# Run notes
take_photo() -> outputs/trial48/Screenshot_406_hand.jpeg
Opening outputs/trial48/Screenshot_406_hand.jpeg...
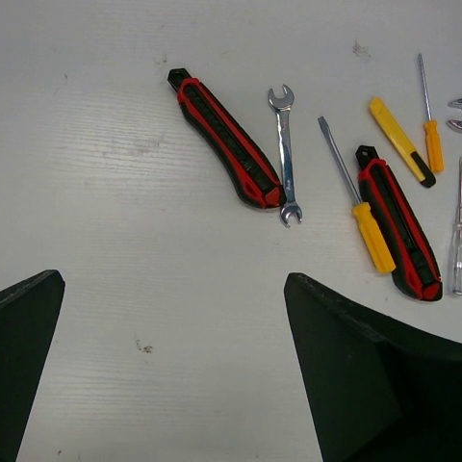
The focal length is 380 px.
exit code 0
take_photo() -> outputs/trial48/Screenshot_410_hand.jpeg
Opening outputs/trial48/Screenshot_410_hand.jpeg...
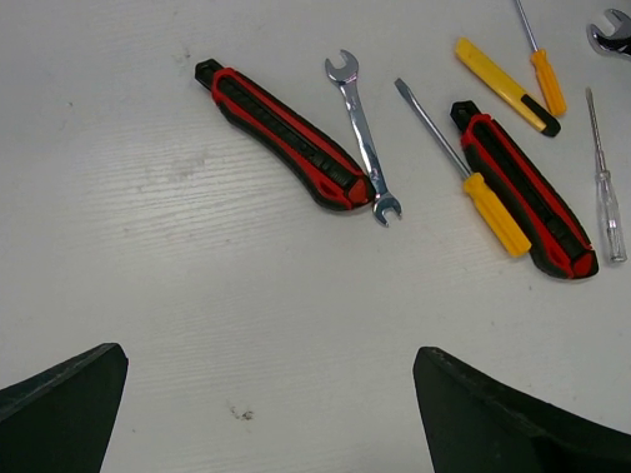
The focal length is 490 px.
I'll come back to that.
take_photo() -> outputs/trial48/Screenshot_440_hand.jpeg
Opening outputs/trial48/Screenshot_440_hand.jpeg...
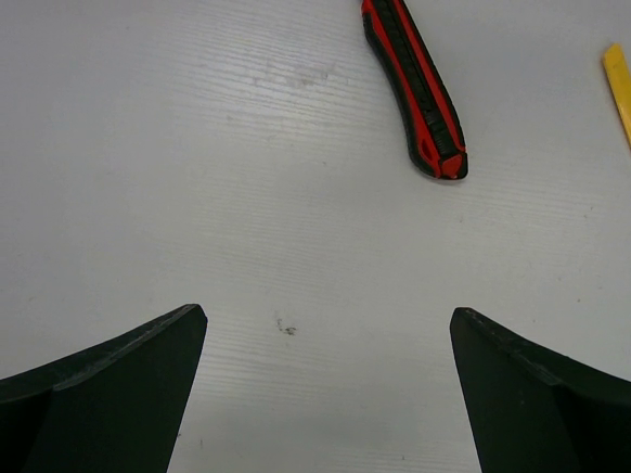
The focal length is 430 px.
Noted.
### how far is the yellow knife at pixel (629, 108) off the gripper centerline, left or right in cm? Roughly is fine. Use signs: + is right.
+22

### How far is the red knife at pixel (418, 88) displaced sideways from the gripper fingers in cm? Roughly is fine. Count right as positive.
+6

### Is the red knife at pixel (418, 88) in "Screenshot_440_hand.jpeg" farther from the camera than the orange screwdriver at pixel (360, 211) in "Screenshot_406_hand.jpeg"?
No.

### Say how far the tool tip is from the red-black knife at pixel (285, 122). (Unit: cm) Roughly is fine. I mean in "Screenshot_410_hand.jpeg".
25

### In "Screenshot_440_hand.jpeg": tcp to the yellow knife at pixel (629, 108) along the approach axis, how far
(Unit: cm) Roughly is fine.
21

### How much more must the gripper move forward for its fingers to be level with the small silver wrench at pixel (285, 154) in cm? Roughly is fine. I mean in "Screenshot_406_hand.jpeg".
21

